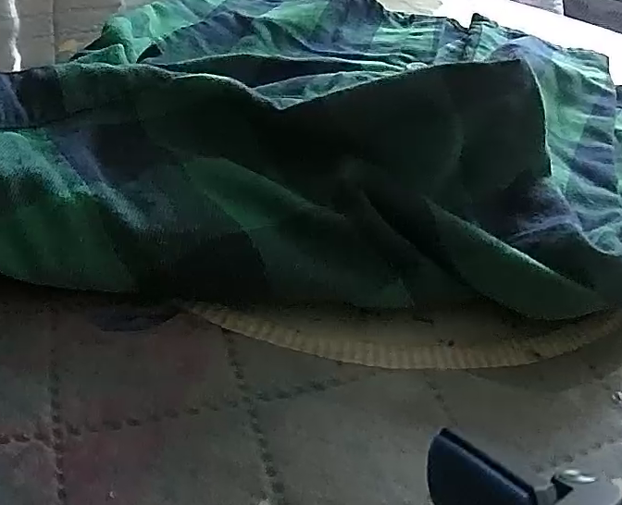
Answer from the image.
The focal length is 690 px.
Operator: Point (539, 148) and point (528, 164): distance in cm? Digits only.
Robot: 0.8
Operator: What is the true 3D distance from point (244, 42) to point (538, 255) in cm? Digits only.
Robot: 26.7
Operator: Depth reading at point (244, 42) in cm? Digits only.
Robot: 42.4
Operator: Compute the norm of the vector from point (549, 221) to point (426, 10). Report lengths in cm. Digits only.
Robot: 35.1
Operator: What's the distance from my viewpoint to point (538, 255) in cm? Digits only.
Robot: 22.6
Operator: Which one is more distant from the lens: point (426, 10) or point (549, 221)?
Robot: point (426, 10)
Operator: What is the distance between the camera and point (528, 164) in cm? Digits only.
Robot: 25.2
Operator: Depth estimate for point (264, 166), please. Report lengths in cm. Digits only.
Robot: 24.8
